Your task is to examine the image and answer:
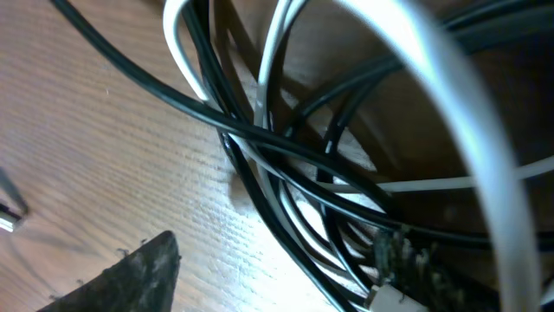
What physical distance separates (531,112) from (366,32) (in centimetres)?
4.6

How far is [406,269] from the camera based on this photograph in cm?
8.0

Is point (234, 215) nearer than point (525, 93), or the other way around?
point (525, 93)

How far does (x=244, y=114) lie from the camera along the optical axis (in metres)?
0.097

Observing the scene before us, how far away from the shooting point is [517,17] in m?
0.063

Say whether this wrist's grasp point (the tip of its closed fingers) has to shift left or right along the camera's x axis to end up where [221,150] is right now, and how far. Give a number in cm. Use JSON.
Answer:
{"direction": "left", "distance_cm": 2.0}

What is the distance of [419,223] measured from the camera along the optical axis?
0.089 metres

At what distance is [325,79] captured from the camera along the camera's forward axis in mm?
85

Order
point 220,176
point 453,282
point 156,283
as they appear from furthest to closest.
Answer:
point 220,176
point 156,283
point 453,282

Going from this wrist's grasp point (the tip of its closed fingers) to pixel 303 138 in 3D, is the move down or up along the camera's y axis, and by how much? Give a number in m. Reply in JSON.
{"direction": "up", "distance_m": 0.040}

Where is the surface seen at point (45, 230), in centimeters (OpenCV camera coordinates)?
(-14.8, 4.9, 18.0)

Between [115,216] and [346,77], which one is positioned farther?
[115,216]

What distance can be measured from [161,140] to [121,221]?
6.0 centimetres

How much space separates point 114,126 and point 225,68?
0.209 feet

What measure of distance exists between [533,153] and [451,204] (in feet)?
0.078

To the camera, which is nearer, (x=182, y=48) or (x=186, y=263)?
(x=182, y=48)

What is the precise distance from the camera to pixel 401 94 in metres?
0.078

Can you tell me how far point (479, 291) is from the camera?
0.056 meters

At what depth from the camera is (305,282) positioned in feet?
0.372

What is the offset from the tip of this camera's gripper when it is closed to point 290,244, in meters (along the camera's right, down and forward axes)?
(0.006, -0.001, 0.010)

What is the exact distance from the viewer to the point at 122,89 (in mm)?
115

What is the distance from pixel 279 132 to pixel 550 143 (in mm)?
73

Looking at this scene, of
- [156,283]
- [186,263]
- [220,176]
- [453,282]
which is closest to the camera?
[453,282]

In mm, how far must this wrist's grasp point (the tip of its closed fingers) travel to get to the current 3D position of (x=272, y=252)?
21

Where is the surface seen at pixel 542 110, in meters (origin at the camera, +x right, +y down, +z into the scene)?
(0.066, -0.011, 0.068)

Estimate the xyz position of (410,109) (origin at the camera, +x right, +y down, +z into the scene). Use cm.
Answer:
(3.8, -1.3, 7.9)

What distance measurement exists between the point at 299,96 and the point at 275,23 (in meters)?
0.022
